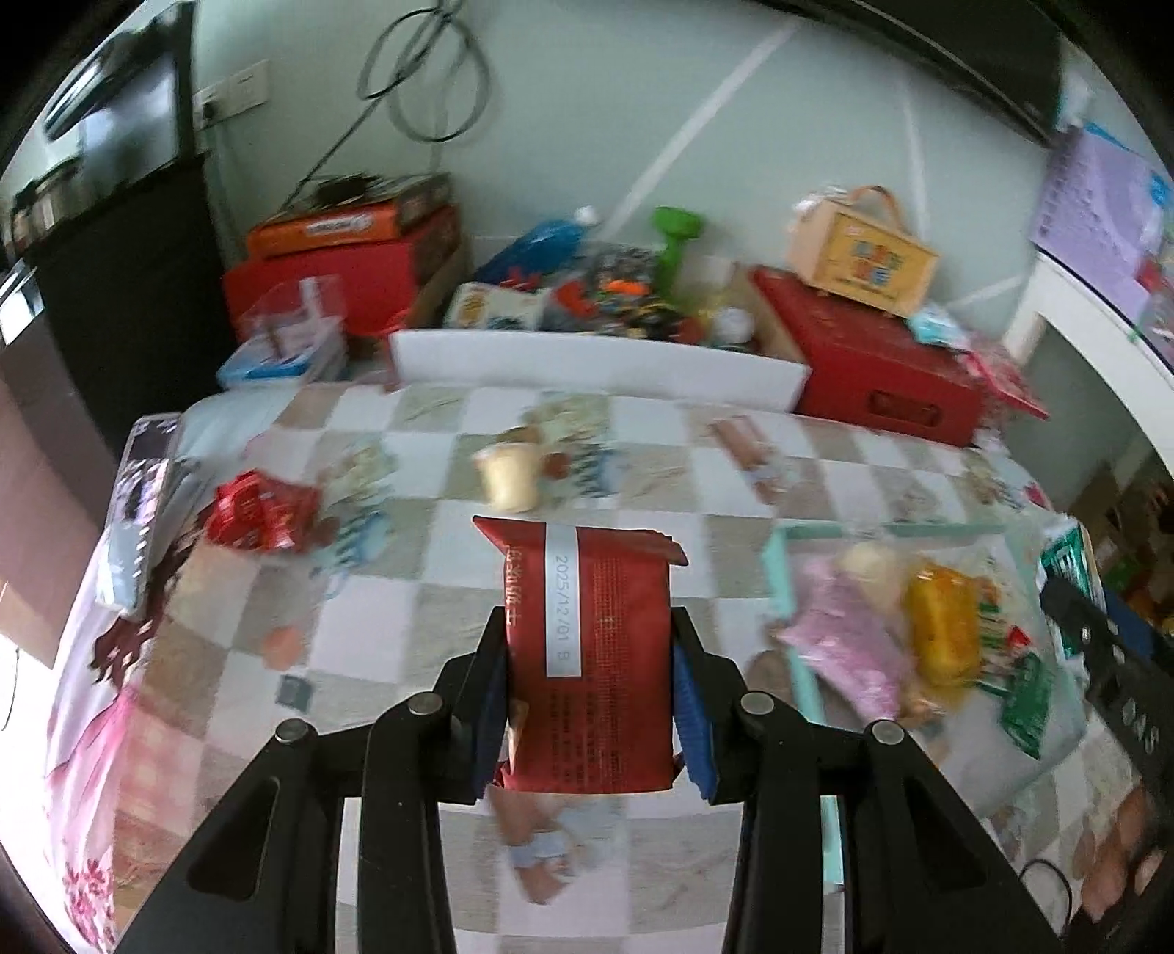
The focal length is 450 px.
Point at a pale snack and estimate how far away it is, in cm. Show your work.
Location: (511, 468)
Edge pixels: (481, 479), (538, 477)
Size in the image = sqrt((538 - 481)^2 + (479 - 477)^2) = 57 px
Physical size: about 3.8 cm
Distance = focal length * physical size / size in the image = 450 * 3.8 / 57 = 30.0 cm
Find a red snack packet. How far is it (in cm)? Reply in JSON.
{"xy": [585, 591], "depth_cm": 10.6}
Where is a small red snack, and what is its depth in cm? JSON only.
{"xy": [258, 511], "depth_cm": 23.8}
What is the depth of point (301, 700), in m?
0.204
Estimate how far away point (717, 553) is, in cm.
29.7
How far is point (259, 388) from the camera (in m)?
0.396
